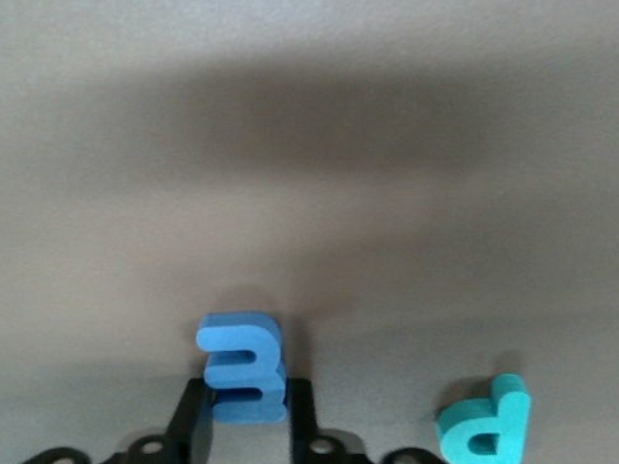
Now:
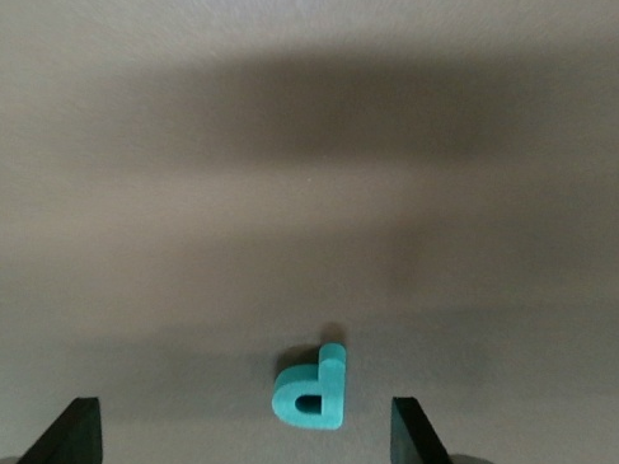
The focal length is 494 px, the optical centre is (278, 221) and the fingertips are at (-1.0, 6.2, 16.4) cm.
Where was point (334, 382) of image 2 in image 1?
[516, 418]
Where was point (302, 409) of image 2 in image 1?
[475, 449]
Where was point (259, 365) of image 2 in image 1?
[420, 401]
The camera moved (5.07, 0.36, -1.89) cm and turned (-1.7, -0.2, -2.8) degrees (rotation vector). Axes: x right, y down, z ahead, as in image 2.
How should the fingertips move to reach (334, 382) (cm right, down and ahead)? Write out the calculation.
Match in image 1: (516, 418)
Lens distortion: small
Without the rotation = (516, 418) rotated by (1.7, 0.2, 2.8) degrees = (506, 413)
Disparity in x = 506 - 334 = 172 px
Pixels from centre = 506 - 278 = 228 px
Depth = (focal length * move right - pixels from centre * move ahead) / disparity = (494 * 5.07 - 228 * (-1.89)) / 172 = (2504.58 - (-430.92)) / 172 = 2935.5 / 172 = 17.1 cm
Right of the camera = (x - centre x) * depth / focal length = (334 - 278) * 17.1 / 494 = 1.9 cm
Down from the camera = (y - centre y) * depth / focal length = (382 - 221) * 17.1 / 494 = 5.6 cm
Offset = (right, down, depth) - fingertips = (1.9, 5.6, 17.1) - (-1.0, 6.2, 16.4) = (2.9, -0.6, 0.7) cm
Between the fingers? maybe
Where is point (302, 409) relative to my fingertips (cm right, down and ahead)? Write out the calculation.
Match in image 1: (475, 449)
Lens distortion: small
Without the rotation = (475, 449) rotated by (1.7, 0.2, 2.8) degrees = (463, 441)
Disparity in x = 463 - 302 = 161 px
Pixels from centre = 463 - 278 = 185 px
Depth = (focal length * move right - pixels from centre * move ahead) / disparity = (494 * 5.07 - 185 * (-1.89)) / 161 = (2504.58 - (-349.65)) / 161 = 2854.23 / 161 = 17.7 cm
Right of the camera = (x - centre x) * depth / focal length = (302 - 278) * 17.7 / 494 = 0.9 cm
Down from the camera = (y - centre y) * depth / focal length = (409 - 221) * 17.7 / 494 = 6.7 cm
Offset = (right, down, depth) - fingertips = (0.9, 6.7, 17.7) - (-1.0, 6.2, 16.4) = (1.9, 0.5, 1.3) cm
Between the fingers? maybe
